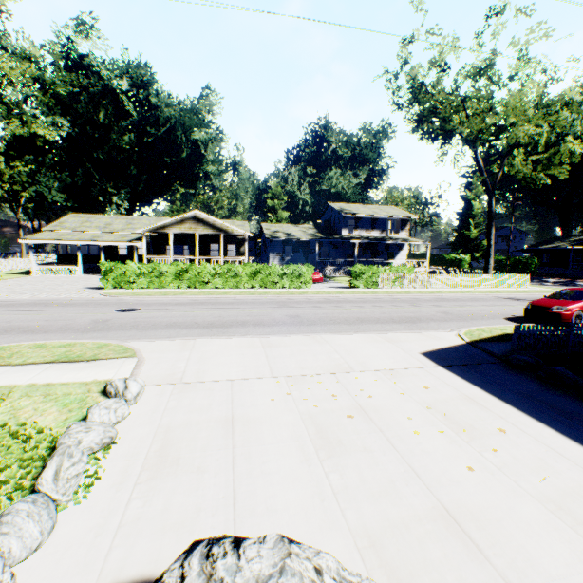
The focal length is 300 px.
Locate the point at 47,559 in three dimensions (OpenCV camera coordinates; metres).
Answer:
(-2.40, 2.63, 3.03)

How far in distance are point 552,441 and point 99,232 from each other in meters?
38.2

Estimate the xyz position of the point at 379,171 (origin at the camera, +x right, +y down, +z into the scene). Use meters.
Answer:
(16.48, -22.49, 56.50)

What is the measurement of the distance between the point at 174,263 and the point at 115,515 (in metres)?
19.9

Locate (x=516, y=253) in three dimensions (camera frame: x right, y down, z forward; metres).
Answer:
(45.43, -7.77, 60.88)

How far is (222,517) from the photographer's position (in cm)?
353

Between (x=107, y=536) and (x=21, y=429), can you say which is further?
(x=21, y=429)

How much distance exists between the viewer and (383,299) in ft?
64.8

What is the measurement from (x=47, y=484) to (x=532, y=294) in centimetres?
2989

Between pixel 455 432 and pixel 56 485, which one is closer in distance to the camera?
pixel 56 485

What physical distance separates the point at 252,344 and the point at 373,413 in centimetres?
487

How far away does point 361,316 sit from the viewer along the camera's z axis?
14.3m

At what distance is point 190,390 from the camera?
661cm

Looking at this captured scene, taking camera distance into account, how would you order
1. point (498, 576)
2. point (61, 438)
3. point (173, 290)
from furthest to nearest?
point (173, 290)
point (61, 438)
point (498, 576)

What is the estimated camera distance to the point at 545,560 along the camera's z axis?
3094 millimetres

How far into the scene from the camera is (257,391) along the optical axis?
6.63m

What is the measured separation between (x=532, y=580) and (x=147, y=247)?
37.9 metres

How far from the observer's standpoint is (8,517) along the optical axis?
311 cm

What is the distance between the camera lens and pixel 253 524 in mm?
3449

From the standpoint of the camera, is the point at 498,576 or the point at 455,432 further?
the point at 455,432

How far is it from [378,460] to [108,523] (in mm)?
3512

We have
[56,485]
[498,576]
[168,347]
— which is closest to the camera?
[498,576]

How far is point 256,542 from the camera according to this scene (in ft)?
6.69
